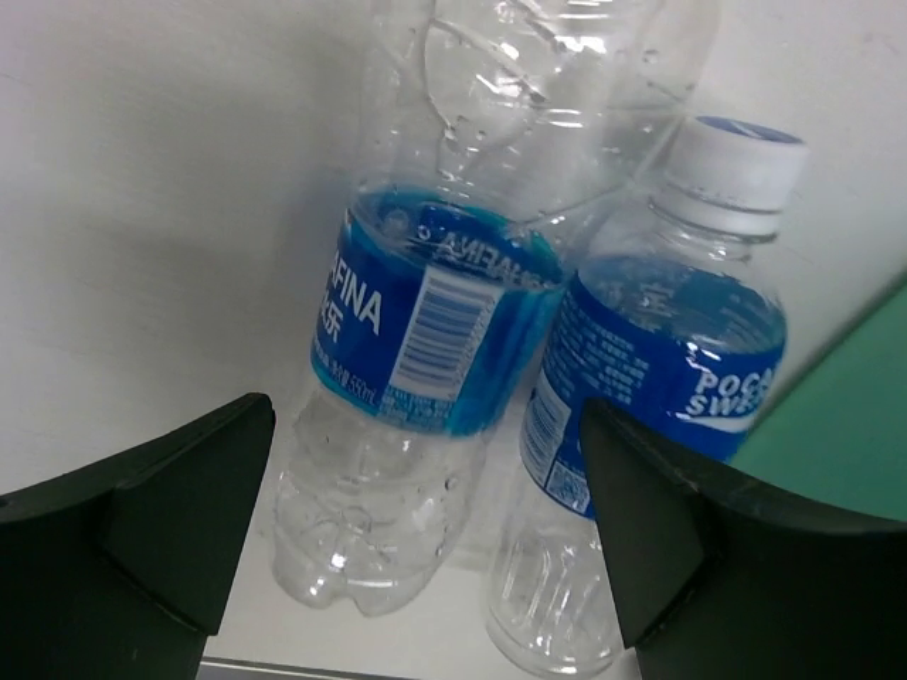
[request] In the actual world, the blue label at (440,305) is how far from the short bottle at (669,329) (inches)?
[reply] 2.4 inches
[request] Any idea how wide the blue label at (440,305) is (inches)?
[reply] 2.1 inches
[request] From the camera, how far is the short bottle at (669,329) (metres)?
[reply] 0.138 metres
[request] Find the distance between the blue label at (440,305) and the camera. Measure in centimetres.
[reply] 12.0 centimetres
